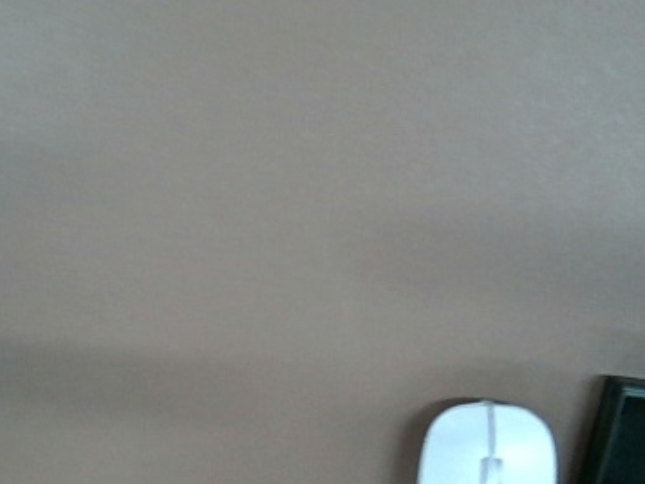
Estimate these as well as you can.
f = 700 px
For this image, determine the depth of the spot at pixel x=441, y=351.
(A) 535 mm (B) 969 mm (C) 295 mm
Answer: (C) 295 mm
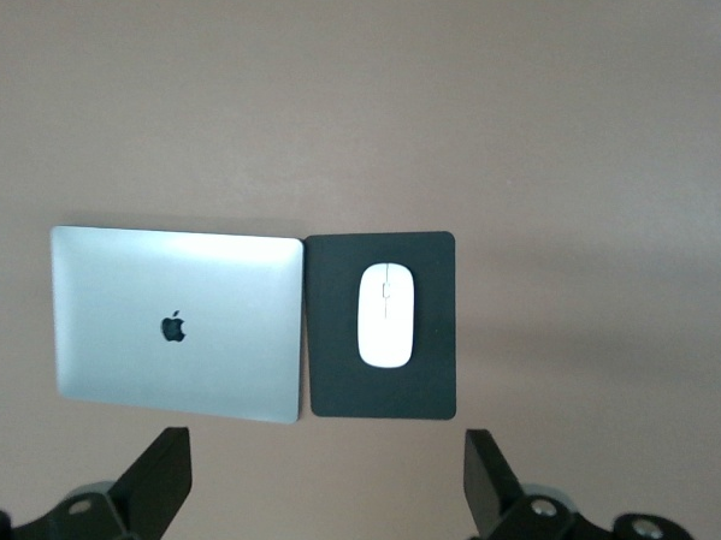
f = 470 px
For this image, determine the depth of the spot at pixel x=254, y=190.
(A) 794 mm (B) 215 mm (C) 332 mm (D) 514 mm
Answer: (D) 514 mm
